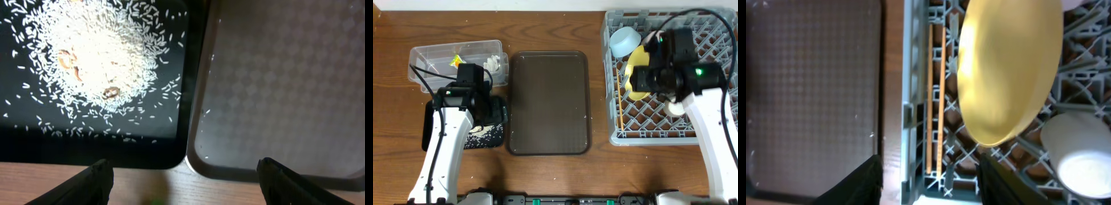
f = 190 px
Question: What would it take, sideways and vertically, for the arm to point at the brown serving tray @ <285, 74>?
[1] left 0.120 m / up 0.007 m
[2] right 0.120 m / up 0.007 m
Answer: [2]

Question: If the end effector travels 0.2 m straight along where it's pointed, does it stop short of the brown serving tray @ <285, 74>?
[1] No
[2] Yes
Answer: [1]

Question: Gripper aimed at the black tray @ <162, 154>, within 0.05 m?
[1] Yes
[2] No
Answer: [2]

Question: If the end effector travels 0.057 m straight along where it's pointed, does it stop short of the black tray @ <162, 154>?
[1] No
[2] Yes
Answer: [2]

